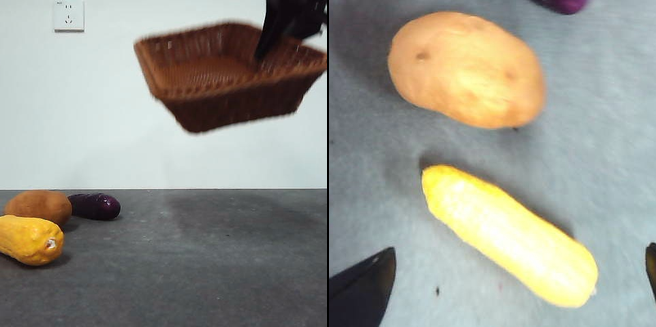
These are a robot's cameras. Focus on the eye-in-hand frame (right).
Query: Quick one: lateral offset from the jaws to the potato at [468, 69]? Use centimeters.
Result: 2.9 cm left, more or less.
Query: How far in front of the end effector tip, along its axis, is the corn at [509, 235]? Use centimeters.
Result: Something like 8.1 cm.
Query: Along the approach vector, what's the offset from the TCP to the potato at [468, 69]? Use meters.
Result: Something like 0.095 m.
